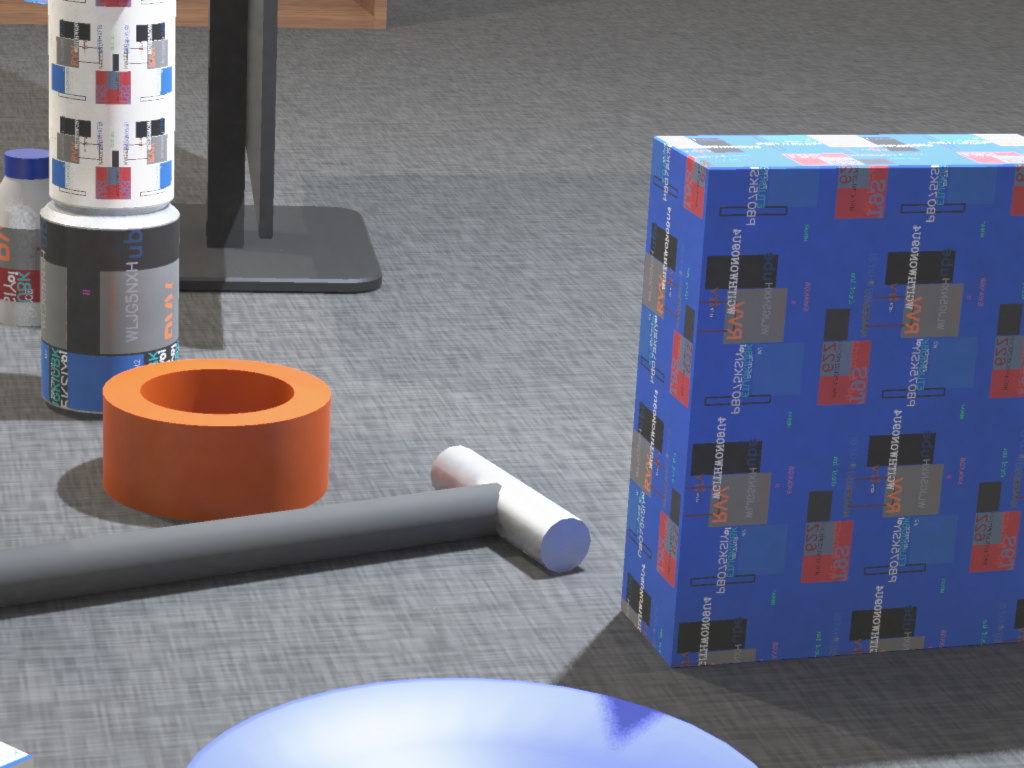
Q: Farther one, the hammer at x=305, y=536 or the spot at pixel x=972, y=30?
A: the spot at pixel x=972, y=30
Q: How far from the camera would you say the can at x=105, y=300 is in m?
A: 1.230 m
Q: I'd like the distance from the camera to the box at x=829, y=398. In m, please.
A: 0.955 m
Q: Let me know the depth of the spot at pixel x=610, y=511. In m, please.
A: 1.153 m
Q: If you measured straight from the spot at pixel x=610, y=511 to the hammer at x=305, y=536 with a ruler, what would you get in m?
A: 0.176 m
Q: Report the depth value at the spot at pixel x=12, y=766. In m, please.
A: 0.799 m
Q: Of the spot at pixel x=787, y=633 and the spot at pixel x=148, y=379, which is a longer way from the camera?
A: the spot at pixel x=148, y=379
